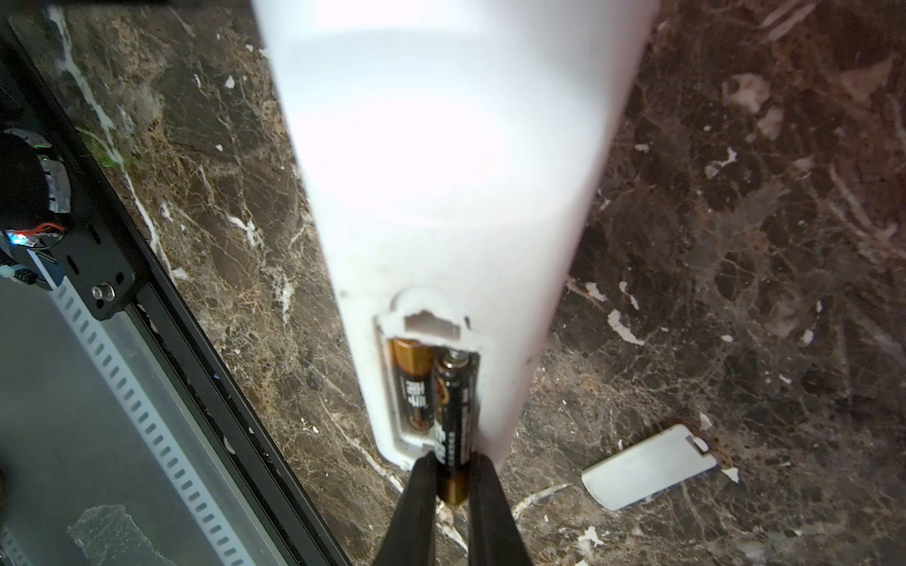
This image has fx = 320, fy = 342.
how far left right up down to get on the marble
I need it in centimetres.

right 12.9 / up 1.1

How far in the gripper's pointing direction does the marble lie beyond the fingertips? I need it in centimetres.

6.1

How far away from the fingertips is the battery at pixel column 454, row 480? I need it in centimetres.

0.8

